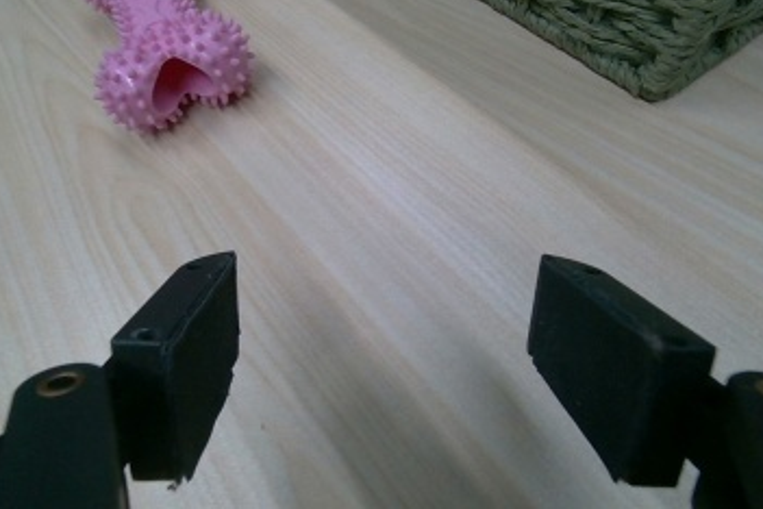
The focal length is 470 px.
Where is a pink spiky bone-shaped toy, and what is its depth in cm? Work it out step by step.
Pixel: (177, 64)
Edges: (103, 61), (247, 42)
Span in pixels = √((247 − 103)² + (61 − 42)²) = 145 px
Physical span ≈ 5.2 cm
Distance = focal length × physical span ÷ span in pixels = 470 × 5.2 ÷ 145 = 16.9 cm
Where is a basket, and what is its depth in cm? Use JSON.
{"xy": [651, 35], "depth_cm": 14.1}
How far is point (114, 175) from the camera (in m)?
0.179
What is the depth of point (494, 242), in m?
0.141
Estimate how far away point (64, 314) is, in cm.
15.3
